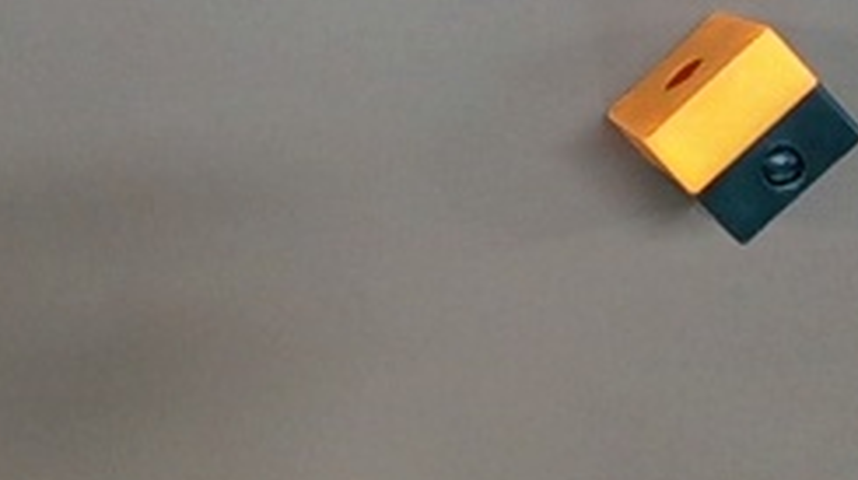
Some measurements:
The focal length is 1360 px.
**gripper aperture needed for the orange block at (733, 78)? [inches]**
Side to side, the width of the orange block at (733, 78) is about 2.9 in.

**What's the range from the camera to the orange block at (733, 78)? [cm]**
The range from the camera to the orange block at (733, 78) is 57.1 cm.

